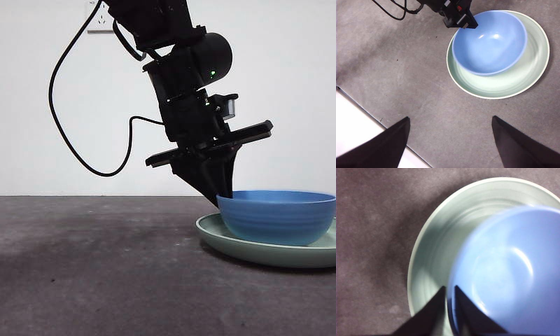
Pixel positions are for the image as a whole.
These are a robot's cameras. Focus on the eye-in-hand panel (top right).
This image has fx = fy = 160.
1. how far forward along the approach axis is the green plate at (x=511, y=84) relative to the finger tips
about 18.6 centimeters
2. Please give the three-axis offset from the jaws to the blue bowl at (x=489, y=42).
right: 8.9 centimeters, up: 3.0 centimeters and forward: 26.7 centimeters
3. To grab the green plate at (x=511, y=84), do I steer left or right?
right
